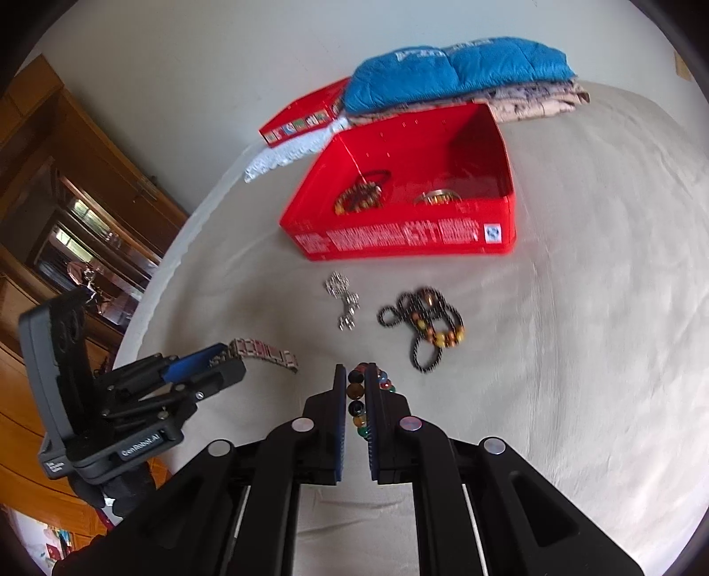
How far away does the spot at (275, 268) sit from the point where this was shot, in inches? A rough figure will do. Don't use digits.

fifteen inches

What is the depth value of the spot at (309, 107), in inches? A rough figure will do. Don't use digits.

twenty-eight inches

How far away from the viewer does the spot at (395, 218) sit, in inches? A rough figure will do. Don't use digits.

nine inches

